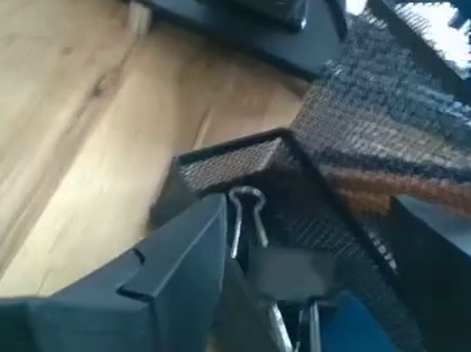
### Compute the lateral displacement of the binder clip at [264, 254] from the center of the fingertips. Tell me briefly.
Roughly 1.3 cm left.

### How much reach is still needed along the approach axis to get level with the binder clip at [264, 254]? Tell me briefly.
About 2.0 cm, forward only.

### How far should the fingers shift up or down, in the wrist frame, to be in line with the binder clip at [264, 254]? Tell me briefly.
2.8 cm down relative to the gripper axis.

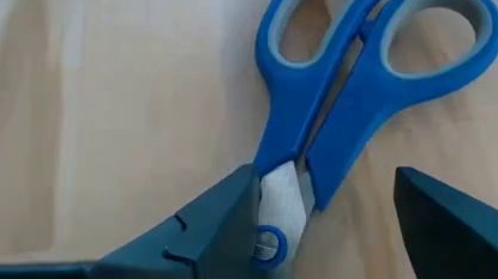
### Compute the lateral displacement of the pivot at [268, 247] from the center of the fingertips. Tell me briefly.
Roughly 1.7 cm left.

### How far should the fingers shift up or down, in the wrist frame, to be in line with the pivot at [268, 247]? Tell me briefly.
0.9 cm down relative to the gripper axis.

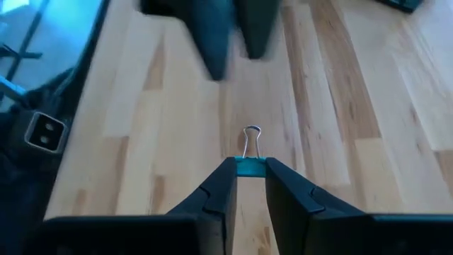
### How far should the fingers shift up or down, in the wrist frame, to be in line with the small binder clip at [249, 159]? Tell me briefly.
0.4 cm up relative to the gripper axis.

